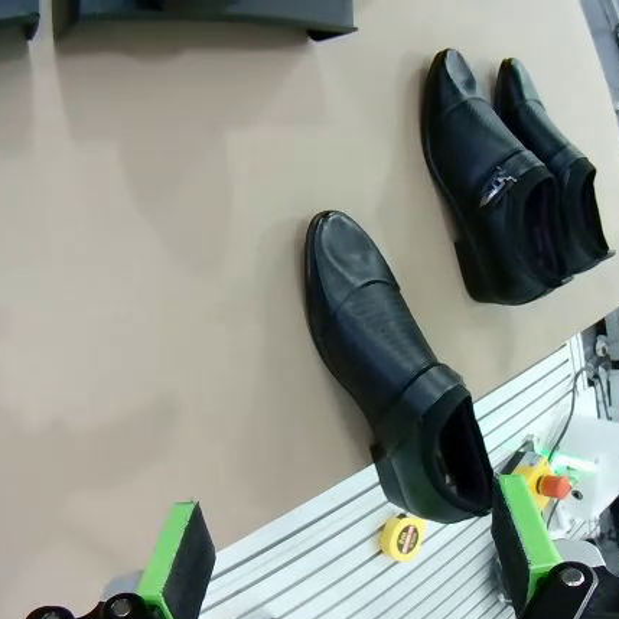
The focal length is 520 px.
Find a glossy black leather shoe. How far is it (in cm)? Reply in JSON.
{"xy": [416, 403], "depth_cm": 36.9}
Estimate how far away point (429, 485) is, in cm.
38.9
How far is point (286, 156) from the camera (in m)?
0.392
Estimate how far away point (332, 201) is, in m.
0.421
